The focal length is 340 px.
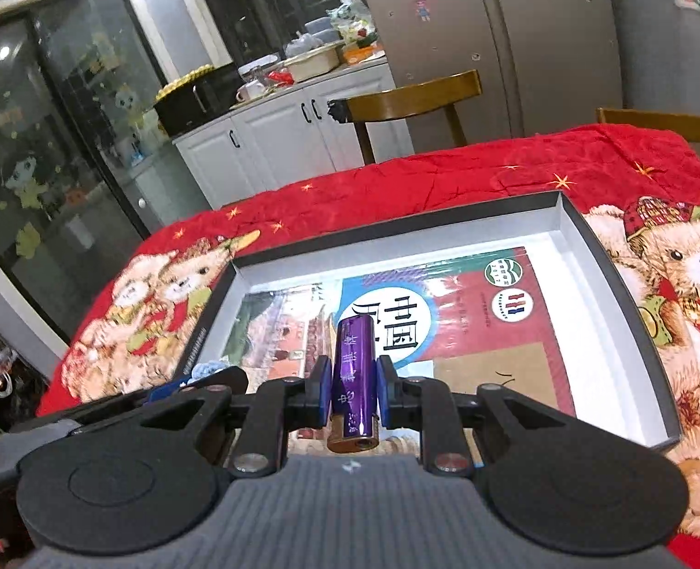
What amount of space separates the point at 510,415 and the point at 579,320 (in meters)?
0.170

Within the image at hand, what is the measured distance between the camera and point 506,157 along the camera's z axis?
0.384 m

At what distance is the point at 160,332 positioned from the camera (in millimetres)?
362

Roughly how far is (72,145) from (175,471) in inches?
78.70

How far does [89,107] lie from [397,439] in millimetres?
2128

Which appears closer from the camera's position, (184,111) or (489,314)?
(489,314)

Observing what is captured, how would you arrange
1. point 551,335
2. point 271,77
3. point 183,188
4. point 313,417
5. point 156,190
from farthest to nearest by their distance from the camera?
point 183,188
point 156,190
point 271,77
point 551,335
point 313,417

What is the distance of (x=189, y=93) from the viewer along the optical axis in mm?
1551

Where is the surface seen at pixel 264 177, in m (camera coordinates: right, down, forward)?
(-0.499, -0.622, 1.898)

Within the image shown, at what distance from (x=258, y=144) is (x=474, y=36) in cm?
125.5

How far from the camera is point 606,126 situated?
13.67 inches

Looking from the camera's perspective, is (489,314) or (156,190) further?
(156,190)

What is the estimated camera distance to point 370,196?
1.355 feet

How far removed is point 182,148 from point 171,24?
940 millimetres

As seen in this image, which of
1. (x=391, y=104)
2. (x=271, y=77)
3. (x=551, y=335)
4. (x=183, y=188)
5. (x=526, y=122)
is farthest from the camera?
(x=183, y=188)

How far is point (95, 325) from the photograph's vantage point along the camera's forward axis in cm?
43.5

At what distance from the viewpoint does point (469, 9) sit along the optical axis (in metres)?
0.839

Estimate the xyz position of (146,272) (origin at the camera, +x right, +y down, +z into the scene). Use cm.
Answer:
(-34.1, -2.0, 50.3)

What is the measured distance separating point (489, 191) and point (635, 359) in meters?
0.252

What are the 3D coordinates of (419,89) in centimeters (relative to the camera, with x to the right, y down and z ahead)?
(19.2, -53.8, 82.8)

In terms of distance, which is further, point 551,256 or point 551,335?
point 551,256

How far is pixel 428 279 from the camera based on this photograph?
27.1 centimetres

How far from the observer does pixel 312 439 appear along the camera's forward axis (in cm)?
19.8
